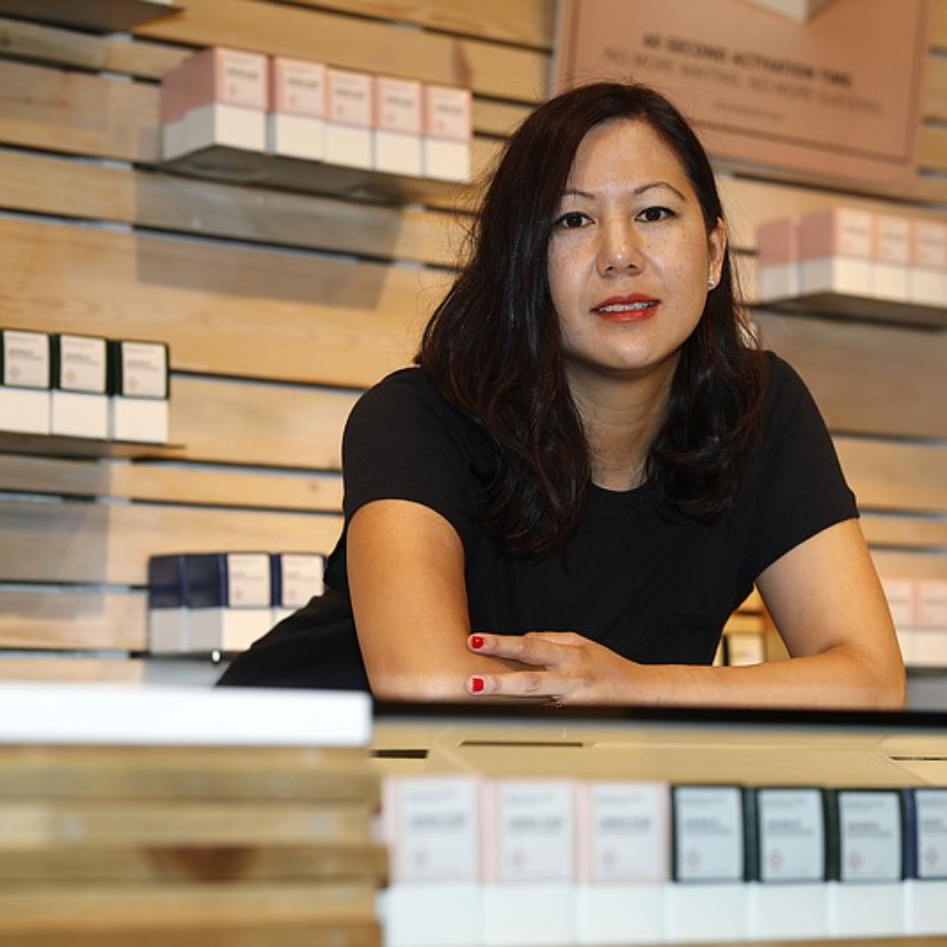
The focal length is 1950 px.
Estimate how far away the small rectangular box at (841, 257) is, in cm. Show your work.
Opposite edges: (837, 208), (838, 293)
Actual size ≈ 16.6 cm
Size in pixels = sqrt((838 - 837)^2 + (293 - 208)^2) = 85 px
Depth = focal length * actual size / size in pixels = 1950 * 16.6 / 85 = 380.8 cm
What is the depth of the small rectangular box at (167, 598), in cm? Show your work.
Opposite edges: (167, 554), (167, 655)
Actual size ≈ 16.3 cm
Size in pixels = 655 - 554 = 101 px
Depth = focal length * actual size / size in pixels = 1950 * 16.3 / 101 = 314.7 cm
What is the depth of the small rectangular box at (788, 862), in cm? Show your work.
Opposite edges: (786, 789), (786, 934)
Actual size ≈ 9.0 cm
Size in pixels = 934 - 789 = 145 px
Depth = focal length * actual size / size in pixels = 1950 * 9.0 / 145 = 121.0 cm
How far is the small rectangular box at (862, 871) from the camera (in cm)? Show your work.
Opposite edges: (865, 791), (864, 934)
Actual size ≈ 9.0 cm
Size in pixels = sqrt((865 - 864)^2 + (934 - 791)^2) = 143 px
Depth = focal length * actual size / size in pixels = 1950 * 9.0 / 143 = 122.7 cm
